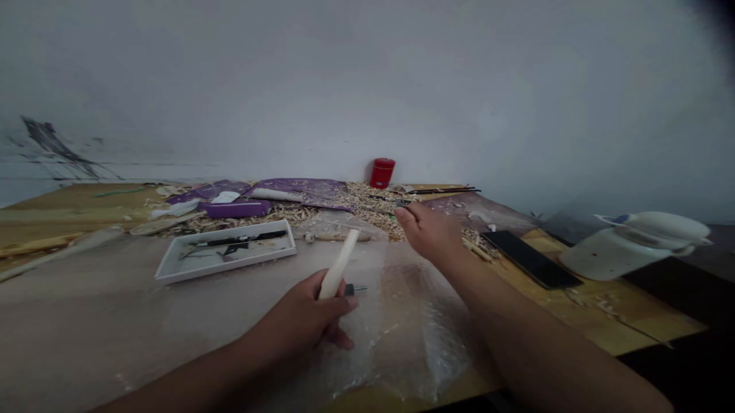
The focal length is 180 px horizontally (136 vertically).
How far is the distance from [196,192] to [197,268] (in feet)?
1.072

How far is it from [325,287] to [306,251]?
0.530 feet

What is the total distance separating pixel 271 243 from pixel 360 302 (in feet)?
0.665

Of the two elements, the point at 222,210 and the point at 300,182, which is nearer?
the point at 222,210

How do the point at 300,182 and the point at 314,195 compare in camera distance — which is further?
the point at 300,182

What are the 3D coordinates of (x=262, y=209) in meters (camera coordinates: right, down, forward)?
(-0.207, 0.013, 0.378)

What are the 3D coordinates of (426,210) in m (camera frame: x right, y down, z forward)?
(0.086, 0.009, 0.236)

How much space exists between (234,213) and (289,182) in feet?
0.756

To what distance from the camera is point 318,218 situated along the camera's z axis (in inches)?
16.36

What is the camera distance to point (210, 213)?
0.362 meters

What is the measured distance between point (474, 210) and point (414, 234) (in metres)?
0.411

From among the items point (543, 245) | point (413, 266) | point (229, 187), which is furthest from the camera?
point (229, 187)

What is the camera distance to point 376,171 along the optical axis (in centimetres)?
58.6

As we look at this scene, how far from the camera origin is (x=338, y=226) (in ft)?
1.314

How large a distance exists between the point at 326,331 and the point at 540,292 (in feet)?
1.185

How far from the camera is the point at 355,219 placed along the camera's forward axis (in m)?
0.424

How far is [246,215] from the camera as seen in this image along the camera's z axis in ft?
1.234

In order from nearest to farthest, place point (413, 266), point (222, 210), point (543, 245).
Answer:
point (413, 266) → point (222, 210) → point (543, 245)

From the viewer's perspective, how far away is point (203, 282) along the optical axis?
261 millimetres

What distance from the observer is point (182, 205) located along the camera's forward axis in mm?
395

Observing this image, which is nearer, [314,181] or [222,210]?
[222,210]

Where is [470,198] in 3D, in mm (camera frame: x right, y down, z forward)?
(368, -29, 604)

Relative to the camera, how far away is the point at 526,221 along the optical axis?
0.506 m
